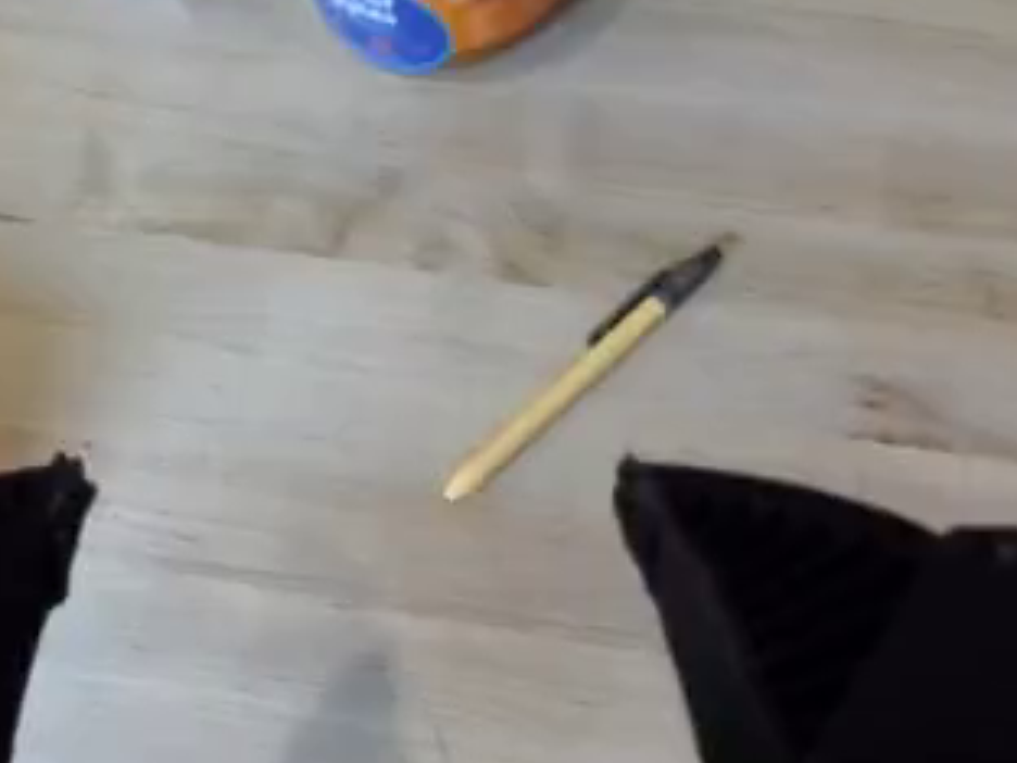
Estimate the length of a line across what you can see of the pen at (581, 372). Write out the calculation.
Actual size ≈ 14.8 cm
Edges: (452, 500), (717, 240)
Size in the image = √((717 - 452)² + (500 - 240)²) = 371 px
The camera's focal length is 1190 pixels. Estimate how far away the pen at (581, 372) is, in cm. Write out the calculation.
Distance from the camera = focal length · actual size / size in the image = 1190 · 14.8 / 371 = 47.5 cm
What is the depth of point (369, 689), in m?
0.426
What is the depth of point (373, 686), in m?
0.426
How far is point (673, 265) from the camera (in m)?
0.473
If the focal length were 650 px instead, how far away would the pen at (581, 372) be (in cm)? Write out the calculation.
Distance from the camera = focal length · actual size / size in the image = 650 · 14.8 / 371 = 25.9 cm
